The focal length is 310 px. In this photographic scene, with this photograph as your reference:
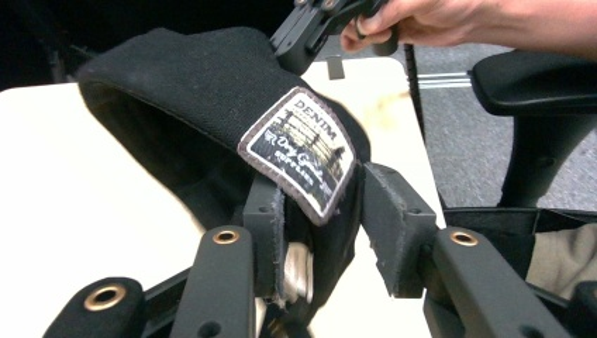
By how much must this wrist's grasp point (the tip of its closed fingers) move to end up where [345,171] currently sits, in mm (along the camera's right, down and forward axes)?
(7, -7, -7)

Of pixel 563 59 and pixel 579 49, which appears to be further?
pixel 563 59

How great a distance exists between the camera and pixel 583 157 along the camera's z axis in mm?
1041

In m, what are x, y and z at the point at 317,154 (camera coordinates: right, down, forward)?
(0.007, -0.006, 0.120)

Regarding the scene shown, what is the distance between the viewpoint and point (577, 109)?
320mm

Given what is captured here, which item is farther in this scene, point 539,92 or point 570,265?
point 539,92

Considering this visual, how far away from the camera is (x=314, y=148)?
119 millimetres

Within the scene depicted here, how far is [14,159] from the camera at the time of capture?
1.212ft

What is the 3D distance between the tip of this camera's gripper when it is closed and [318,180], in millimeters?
5

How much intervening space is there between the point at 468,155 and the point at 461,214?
29.68 inches

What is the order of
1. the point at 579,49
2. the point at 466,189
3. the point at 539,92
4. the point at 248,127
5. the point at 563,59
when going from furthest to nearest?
the point at 466,189, the point at 563,59, the point at 539,92, the point at 579,49, the point at 248,127

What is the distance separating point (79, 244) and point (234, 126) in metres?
0.29

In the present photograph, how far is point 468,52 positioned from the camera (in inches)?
56.80

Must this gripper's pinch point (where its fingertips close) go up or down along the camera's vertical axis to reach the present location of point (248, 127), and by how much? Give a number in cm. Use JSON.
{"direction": "up", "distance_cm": 2.1}

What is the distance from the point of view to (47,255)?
0.943 feet

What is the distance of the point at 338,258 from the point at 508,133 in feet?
4.28

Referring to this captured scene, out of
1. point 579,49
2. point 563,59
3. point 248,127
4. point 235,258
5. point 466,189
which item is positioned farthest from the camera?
point 466,189

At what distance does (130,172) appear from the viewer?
13.27 inches

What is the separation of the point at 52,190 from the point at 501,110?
1.641 ft

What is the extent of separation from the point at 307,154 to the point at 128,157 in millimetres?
308

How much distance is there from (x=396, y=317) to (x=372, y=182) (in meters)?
0.17

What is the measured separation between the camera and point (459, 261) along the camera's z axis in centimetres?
6.1

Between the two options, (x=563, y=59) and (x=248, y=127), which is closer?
(x=248, y=127)

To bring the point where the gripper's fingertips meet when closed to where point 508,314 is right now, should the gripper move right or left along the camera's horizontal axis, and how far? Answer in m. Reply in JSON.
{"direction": "right", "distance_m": 0.024}

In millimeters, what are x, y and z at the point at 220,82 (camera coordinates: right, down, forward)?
(-30, -34, 118)

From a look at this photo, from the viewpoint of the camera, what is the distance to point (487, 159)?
1088 millimetres

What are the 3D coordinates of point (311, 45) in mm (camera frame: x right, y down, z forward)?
(8, -78, 193)
